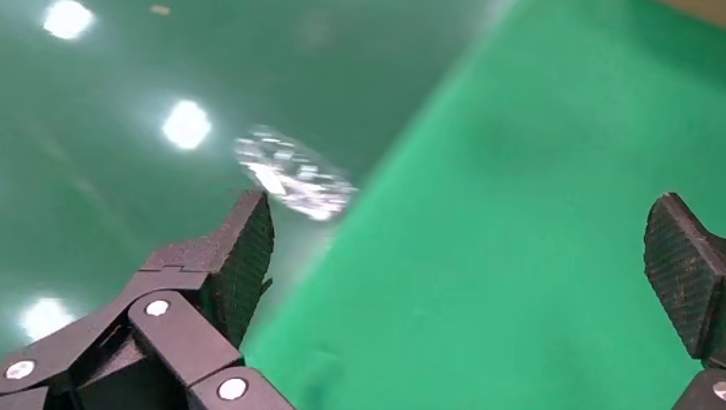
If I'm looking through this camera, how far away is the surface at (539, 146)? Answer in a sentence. From the look of it, the surface at (539, 146) is 10 inches from the camera.
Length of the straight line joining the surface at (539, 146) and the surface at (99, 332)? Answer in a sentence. Between the surface at (539, 146) and the surface at (99, 332), the distance is 8 inches.
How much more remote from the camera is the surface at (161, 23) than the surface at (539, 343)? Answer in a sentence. The front-to-back separation from the surface at (539, 343) back to the surface at (161, 23) is 7 inches.
